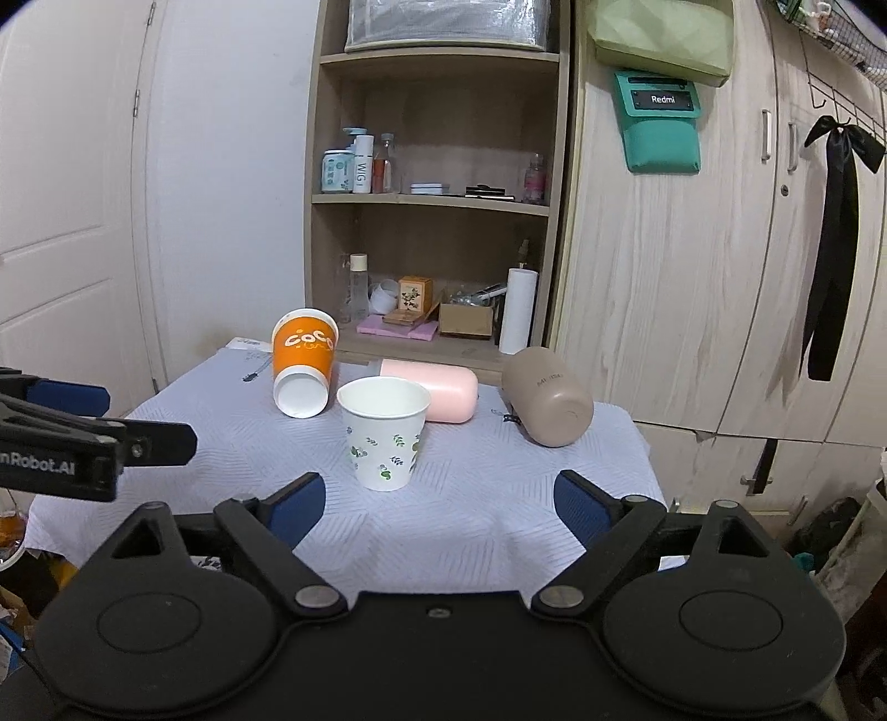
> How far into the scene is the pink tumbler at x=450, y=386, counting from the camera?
I'd estimate 42.7 cm.
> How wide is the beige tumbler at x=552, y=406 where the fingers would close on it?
Roughly 7.1 cm.
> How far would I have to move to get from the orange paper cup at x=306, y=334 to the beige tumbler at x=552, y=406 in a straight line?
They're about 29.0 cm apart.
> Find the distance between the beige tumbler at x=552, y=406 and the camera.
The depth is 39.5 cm.
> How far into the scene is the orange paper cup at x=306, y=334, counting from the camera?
46.9 cm.
